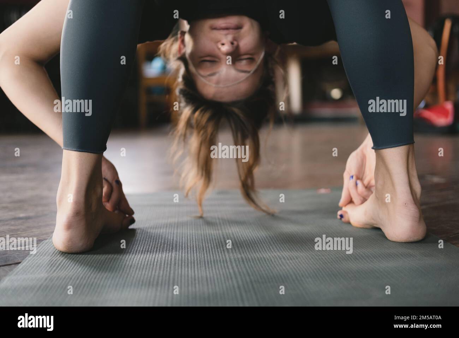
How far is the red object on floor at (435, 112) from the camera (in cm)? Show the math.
Endpoints: (416, 115), (453, 104)
True size ≈ 29.8 cm
Size in the image = √((453 - 416)² + (115 - 104)²) = 39 px
Focal length ≈ 450 px
Distance from the camera = focal length · true size / size in the image = 450 · 29.8 / 39 = 343.8 cm
